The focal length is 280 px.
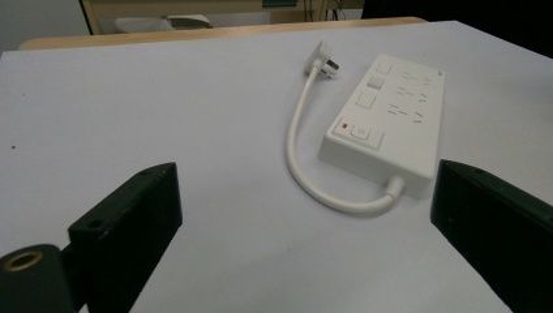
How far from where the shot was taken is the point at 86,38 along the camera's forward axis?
0.408 m

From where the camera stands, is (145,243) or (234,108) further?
(234,108)

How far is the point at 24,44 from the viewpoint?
372mm

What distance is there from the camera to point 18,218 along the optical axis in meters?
0.169

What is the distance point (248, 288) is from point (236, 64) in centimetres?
27.5

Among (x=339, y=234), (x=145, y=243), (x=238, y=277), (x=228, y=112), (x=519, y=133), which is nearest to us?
(x=145, y=243)

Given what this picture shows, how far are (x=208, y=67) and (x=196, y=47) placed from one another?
2.32 inches

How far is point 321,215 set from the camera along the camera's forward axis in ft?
0.645

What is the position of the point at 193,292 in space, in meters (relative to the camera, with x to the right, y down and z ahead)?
(-0.044, 0.072, 0.150)

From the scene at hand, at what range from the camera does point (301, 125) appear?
27.3 cm

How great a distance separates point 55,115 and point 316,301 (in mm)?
258

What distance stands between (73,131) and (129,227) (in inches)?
8.36

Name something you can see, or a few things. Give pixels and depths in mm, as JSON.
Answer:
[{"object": "switch", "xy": [360, 133], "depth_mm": 227}]

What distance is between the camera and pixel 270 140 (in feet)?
0.823

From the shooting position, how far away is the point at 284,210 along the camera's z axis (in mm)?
196

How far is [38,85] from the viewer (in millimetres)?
271

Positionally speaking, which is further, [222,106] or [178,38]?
[178,38]

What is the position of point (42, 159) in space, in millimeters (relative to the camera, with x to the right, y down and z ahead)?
(-170, 2, 204)
